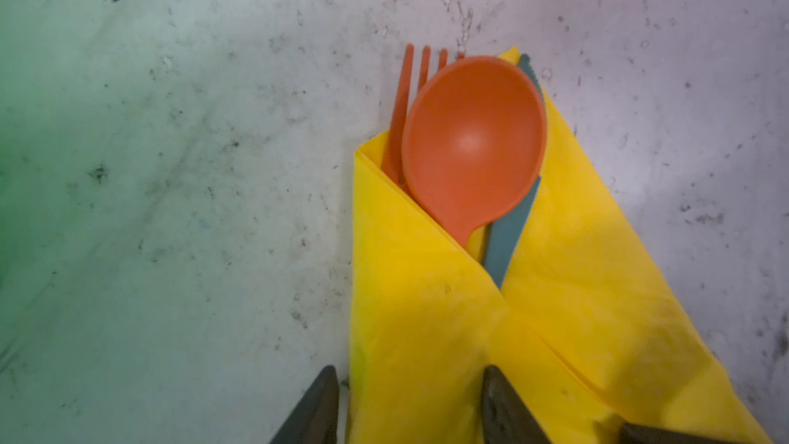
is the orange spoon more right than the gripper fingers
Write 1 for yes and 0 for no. 1
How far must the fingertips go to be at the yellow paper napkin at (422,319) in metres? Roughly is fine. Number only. 0.02
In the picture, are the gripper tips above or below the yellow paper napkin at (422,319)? below
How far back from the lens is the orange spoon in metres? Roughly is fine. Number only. 0.09
